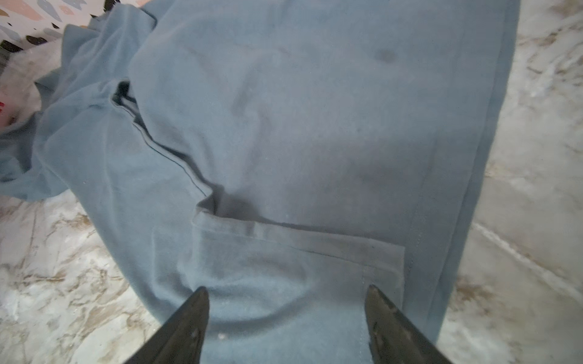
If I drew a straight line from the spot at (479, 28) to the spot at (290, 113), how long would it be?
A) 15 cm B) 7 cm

A

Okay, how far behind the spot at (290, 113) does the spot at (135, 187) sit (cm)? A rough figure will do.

4 cm

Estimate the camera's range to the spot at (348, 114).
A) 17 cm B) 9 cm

A

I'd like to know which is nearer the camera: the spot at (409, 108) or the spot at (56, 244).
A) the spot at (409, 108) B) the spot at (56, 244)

A

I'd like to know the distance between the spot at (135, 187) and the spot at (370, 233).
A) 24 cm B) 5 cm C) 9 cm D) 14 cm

A

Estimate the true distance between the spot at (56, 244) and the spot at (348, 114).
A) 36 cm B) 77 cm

A

